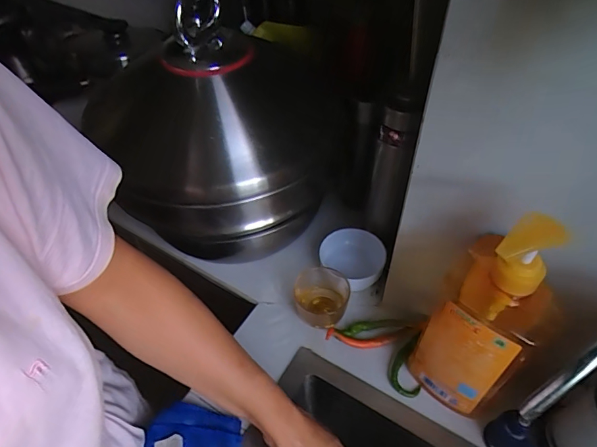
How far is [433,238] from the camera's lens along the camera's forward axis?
416mm

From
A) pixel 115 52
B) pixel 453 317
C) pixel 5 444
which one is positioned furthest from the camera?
pixel 115 52

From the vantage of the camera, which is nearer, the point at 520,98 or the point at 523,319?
the point at 520,98

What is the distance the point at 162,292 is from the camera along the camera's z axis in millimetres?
367

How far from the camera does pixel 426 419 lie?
1.493 ft

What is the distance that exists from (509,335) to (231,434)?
291 mm

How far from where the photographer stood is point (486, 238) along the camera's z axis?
1.234 feet

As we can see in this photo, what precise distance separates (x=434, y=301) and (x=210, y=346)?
25.4 centimetres

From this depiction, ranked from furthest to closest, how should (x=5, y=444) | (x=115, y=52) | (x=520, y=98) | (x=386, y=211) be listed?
(x=115, y=52) > (x=386, y=211) > (x=520, y=98) > (x=5, y=444)

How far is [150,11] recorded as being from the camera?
119.0 centimetres

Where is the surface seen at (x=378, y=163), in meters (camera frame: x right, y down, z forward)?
(0.100, -0.076, 0.523)

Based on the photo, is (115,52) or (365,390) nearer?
(365,390)

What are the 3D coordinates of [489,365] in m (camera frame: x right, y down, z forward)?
(0.167, 0.124, 0.364)

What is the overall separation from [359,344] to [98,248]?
321 mm

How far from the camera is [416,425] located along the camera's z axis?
0.45 meters

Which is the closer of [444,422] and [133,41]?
[444,422]

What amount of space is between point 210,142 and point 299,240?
0.725 feet

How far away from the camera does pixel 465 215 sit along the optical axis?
0.38m

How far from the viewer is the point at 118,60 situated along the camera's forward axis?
787mm

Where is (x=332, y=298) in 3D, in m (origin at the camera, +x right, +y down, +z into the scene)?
(0.044, 0.099, 0.545)

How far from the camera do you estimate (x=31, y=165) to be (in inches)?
9.58

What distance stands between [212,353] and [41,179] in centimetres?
20.5

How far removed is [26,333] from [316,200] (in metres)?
0.35
